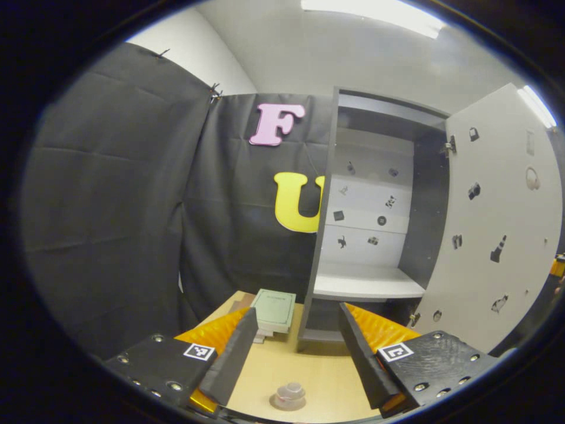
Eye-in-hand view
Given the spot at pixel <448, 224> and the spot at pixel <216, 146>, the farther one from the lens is the spot at pixel <216, 146>.
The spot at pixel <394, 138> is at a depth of six hundred fifty-six millimetres.
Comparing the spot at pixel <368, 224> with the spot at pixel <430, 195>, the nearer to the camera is the spot at pixel <430, 195>.
